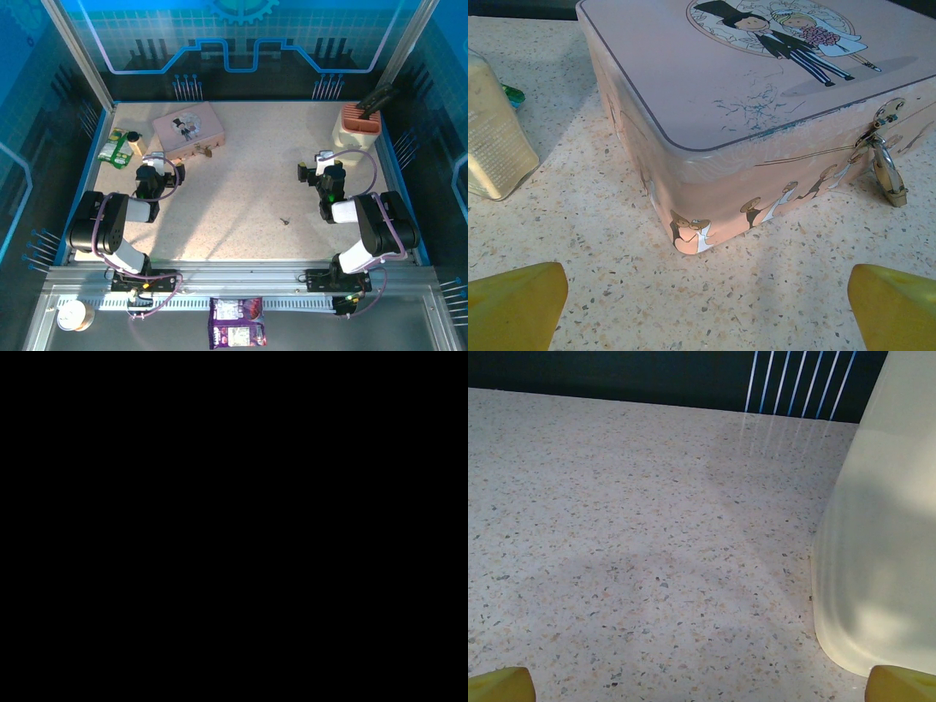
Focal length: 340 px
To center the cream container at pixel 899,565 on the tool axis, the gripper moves 80mm to the right and 12mm up.
